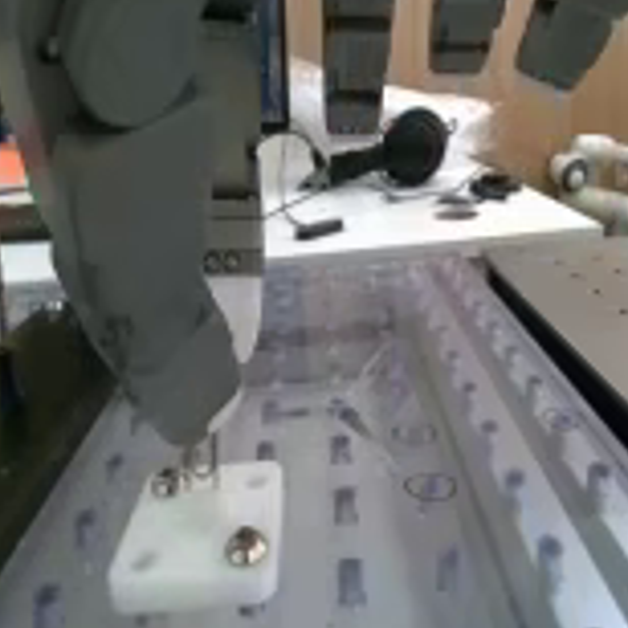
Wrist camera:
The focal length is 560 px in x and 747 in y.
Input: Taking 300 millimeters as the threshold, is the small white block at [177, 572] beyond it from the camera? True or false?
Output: false
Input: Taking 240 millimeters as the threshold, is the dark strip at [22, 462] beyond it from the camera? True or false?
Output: false
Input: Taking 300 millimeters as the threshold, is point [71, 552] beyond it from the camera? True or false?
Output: false
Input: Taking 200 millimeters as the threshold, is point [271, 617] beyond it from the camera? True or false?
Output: false
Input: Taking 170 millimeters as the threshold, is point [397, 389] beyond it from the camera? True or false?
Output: true
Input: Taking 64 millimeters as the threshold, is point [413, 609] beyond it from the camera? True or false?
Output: true
